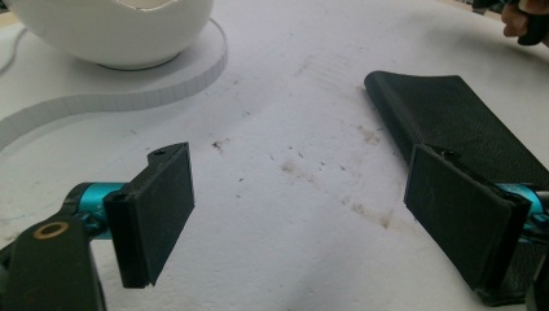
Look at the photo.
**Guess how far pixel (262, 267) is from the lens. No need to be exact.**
14cm.

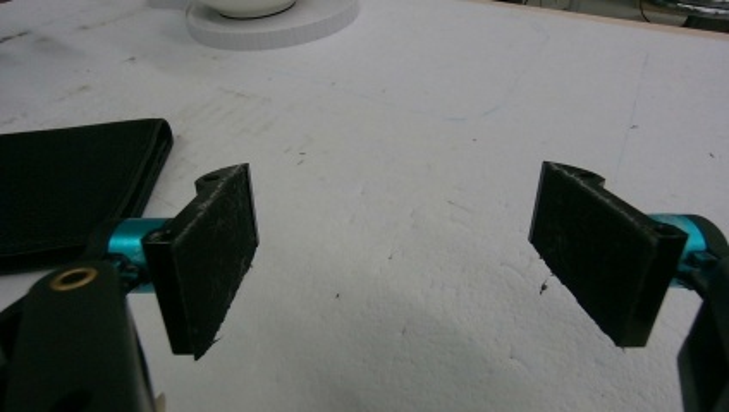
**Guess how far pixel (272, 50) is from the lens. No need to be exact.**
31cm.

